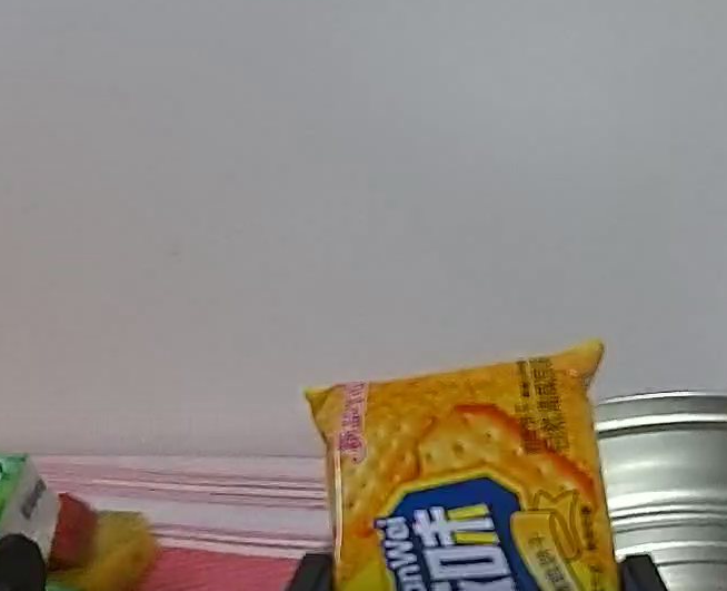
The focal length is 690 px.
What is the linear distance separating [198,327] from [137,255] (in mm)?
66

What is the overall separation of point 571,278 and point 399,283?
101 millimetres

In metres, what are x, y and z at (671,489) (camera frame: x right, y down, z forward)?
(0.137, 0.085, 0.275)

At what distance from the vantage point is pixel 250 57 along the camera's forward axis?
386mm

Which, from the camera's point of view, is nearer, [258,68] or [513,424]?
[513,424]

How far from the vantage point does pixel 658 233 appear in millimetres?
357

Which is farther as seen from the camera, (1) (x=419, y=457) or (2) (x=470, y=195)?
(2) (x=470, y=195)

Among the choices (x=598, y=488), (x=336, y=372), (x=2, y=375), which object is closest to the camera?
(x=598, y=488)

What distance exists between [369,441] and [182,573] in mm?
260

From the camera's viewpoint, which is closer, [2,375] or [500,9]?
[500,9]

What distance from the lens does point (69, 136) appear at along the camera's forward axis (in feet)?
1.433

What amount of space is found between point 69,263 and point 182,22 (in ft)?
0.623

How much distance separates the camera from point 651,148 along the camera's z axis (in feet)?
1.128

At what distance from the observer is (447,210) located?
15.15 inches

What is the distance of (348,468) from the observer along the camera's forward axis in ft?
0.403

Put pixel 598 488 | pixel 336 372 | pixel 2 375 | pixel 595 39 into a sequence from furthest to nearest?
pixel 2 375 → pixel 336 372 → pixel 595 39 → pixel 598 488

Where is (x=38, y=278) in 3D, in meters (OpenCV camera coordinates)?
(-0.249, -0.019, 0.483)

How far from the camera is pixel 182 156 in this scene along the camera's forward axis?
16.46 inches

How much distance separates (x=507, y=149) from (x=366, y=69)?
9.0cm

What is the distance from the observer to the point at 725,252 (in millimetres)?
349

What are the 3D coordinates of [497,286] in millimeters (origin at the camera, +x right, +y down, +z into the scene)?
(77, -6, 391)

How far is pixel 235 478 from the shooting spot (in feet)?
1.400

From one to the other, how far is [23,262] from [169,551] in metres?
0.258
